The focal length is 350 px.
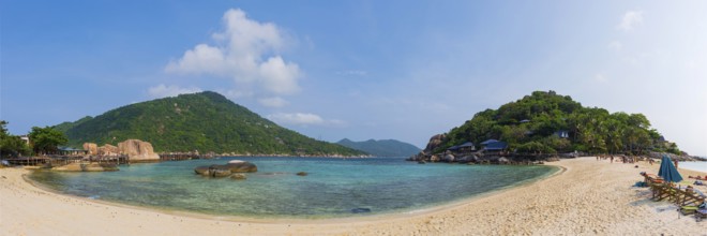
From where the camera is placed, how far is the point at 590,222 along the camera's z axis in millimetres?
12320

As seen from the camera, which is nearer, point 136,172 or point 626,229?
point 626,229

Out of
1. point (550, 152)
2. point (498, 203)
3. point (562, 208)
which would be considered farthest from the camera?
point (550, 152)

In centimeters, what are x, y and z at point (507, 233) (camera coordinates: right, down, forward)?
(517, 387, 1179)

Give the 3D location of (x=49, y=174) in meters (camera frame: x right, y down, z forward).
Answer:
(-35.32, 6.54, 40.75)

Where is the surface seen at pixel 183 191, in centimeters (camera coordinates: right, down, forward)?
(-1260, 545, 2600)

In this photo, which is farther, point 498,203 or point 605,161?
point 605,161

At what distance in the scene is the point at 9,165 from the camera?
4966 cm

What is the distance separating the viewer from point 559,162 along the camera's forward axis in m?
60.4

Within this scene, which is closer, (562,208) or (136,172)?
(562,208)

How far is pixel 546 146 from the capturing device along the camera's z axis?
75.4 metres

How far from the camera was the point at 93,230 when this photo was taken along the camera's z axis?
39.2 feet

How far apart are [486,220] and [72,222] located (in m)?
15.7

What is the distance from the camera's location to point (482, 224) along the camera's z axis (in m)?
13.5

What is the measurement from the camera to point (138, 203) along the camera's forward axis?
66.6ft

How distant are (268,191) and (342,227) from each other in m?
13.4

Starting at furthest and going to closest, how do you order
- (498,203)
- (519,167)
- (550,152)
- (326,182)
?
(550,152) > (519,167) > (326,182) > (498,203)

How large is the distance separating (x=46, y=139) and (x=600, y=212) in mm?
83577

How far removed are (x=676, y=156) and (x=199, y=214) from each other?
91677 millimetres

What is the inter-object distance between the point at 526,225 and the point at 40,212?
61.6 feet

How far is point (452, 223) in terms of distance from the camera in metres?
14.3

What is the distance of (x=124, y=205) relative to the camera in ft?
63.4

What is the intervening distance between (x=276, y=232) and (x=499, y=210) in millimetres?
10034
